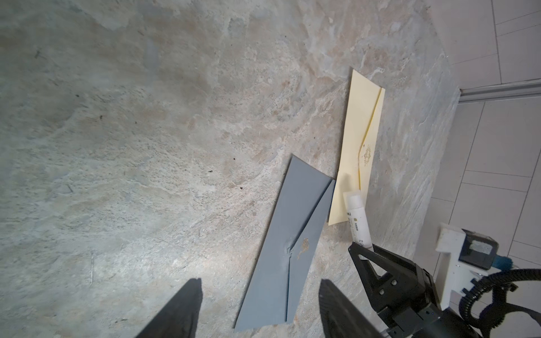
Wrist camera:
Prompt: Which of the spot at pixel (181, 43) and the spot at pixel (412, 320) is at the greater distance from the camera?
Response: the spot at pixel (412, 320)

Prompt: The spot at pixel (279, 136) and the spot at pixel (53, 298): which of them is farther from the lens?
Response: the spot at pixel (279, 136)

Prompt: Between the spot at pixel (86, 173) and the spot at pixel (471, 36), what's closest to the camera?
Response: the spot at pixel (86, 173)

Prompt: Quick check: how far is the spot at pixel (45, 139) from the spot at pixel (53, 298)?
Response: roughly 10.9 cm

